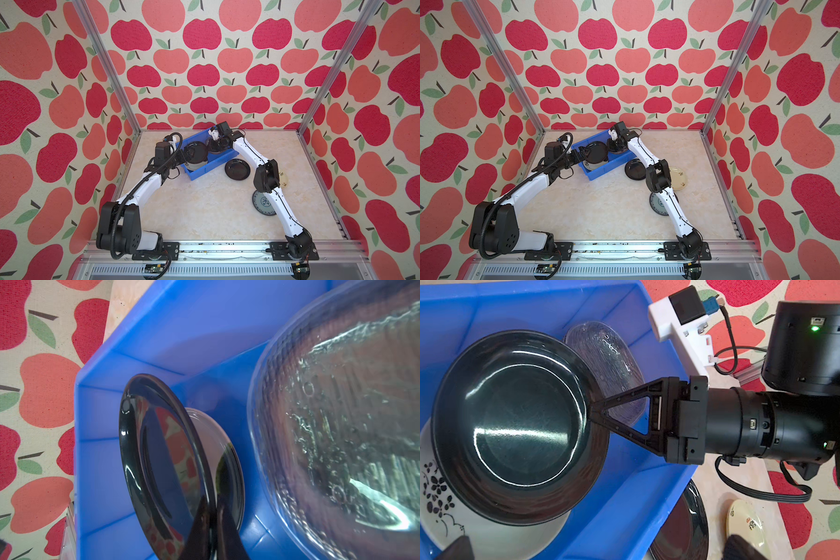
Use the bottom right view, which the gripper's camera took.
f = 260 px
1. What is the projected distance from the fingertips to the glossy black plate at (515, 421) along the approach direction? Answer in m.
Approximately 0.133 m.
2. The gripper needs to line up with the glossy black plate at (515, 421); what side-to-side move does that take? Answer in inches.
2.8 in left, approximately.
